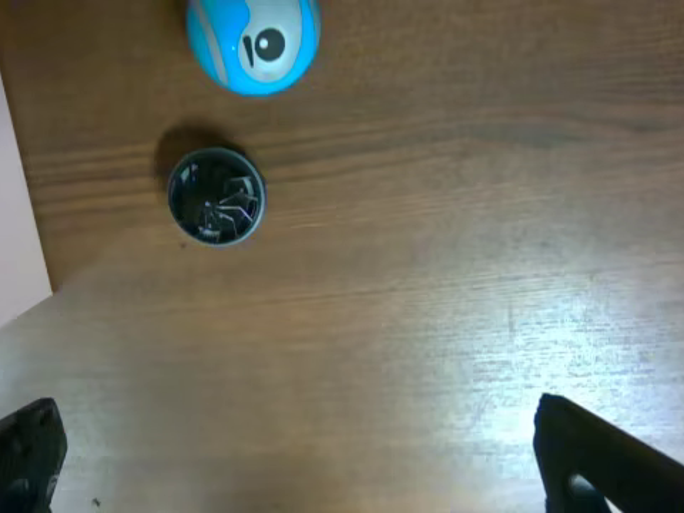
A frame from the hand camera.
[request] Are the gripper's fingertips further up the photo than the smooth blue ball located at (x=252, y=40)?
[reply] No.
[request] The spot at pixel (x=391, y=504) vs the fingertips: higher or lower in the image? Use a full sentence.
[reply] The spot at pixel (x=391, y=504) is lower in the image.
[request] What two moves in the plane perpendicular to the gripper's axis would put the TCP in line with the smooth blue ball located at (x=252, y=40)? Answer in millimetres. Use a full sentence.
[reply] The alignment correction needed for the smooth blue ball located at (x=252, y=40) in the gripper frame is 15 millimetres left and 73 millimetres up.
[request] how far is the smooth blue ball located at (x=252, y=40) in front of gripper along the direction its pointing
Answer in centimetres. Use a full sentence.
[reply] The forward offset of the smooth blue ball located at (x=252, y=40) from the gripper's fingertips along the tool axis is 13.6 centimetres.
